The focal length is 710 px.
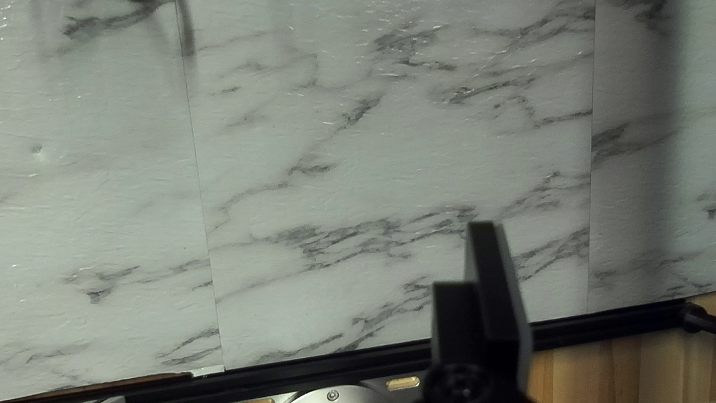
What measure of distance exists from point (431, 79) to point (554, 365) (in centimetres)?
27.4

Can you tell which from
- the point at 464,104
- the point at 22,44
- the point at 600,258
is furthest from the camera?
the point at 600,258

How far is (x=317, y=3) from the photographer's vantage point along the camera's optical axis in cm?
51.1

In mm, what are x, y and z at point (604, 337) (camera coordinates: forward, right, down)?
(612, 218, 120)

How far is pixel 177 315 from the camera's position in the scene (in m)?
0.530

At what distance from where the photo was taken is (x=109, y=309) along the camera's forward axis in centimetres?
51.8

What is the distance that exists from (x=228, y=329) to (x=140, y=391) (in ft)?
0.253

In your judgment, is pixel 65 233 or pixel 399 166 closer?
pixel 65 233

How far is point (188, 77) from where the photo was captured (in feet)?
1.643

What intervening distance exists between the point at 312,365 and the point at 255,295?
0.074 meters

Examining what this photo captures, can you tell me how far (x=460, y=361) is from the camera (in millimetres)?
107

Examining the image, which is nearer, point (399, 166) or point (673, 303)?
point (399, 166)

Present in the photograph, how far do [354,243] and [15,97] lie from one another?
0.815ft

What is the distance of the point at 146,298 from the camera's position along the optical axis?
52.3 cm

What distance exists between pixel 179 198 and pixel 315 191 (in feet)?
0.319

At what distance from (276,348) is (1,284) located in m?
0.195

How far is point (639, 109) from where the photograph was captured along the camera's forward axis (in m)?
0.589

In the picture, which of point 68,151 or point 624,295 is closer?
point 68,151

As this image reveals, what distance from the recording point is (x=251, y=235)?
532mm

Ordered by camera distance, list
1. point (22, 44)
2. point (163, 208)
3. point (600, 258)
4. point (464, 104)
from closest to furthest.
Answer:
point (22, 44) → point (163, 208) → point (464, 104) → point (600, 258)

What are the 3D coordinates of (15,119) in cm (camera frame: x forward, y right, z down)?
(48.1, -22.0, -5.2)

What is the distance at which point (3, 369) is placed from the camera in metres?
0.509

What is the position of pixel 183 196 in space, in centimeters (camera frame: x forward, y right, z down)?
(51.5, -12.2, -0.3)
